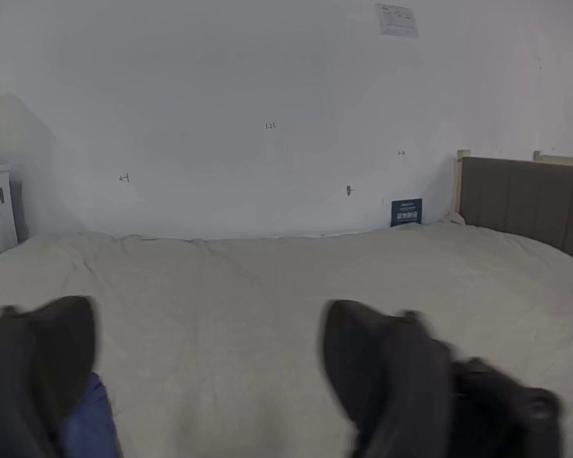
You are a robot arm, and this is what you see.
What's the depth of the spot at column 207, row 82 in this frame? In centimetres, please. Around 101.2 cm
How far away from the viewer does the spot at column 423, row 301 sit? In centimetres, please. Around 65.3 cm
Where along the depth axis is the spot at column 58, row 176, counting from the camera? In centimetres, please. Around 100.2 cm
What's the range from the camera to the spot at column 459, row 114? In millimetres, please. Around 1249 mm
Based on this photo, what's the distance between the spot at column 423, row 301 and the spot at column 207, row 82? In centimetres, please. Around 107.7 cm
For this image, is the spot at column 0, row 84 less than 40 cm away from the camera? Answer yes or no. No
